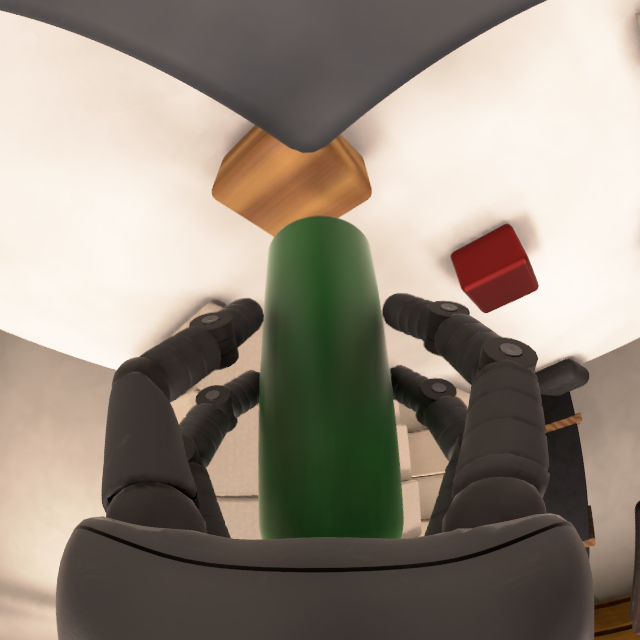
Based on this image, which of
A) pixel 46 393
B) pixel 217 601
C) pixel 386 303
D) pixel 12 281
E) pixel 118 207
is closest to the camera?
pixel 217 601

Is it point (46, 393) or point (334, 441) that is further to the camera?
point (46, 393)

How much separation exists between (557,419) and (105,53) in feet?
5.920

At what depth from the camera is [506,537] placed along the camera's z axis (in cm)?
2.7

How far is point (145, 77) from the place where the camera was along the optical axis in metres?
0.151

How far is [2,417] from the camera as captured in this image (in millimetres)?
1482

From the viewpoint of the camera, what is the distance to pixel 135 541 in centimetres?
2.7

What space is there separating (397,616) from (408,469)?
2.208 ft

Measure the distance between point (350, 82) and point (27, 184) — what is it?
0.364 m

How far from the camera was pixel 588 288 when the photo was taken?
0.424 m

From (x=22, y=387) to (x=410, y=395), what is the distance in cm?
315.8

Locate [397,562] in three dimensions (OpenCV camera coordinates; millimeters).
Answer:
(9, 28, 26)

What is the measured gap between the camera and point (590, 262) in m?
0.356

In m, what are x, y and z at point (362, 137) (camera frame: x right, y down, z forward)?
(0.035, -0.152, 0.221)

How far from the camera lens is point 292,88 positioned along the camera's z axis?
6.7cm

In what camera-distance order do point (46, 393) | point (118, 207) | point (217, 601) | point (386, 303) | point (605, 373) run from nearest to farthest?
point (217, 601)
point (386, 303)
point (118, 207)
point (46, 393)
point (605, 373)

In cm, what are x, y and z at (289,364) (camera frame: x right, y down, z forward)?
(-1.1, 1.7, 11.3)

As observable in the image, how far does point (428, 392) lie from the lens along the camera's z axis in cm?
11.9

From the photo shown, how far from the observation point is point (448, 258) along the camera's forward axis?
36.3 cm

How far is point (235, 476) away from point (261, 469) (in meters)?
0.276

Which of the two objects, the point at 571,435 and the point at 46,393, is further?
the point at 46,393

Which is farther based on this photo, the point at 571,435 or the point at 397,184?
the point at 571,435

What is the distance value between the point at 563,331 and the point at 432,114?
68.0 centimetres
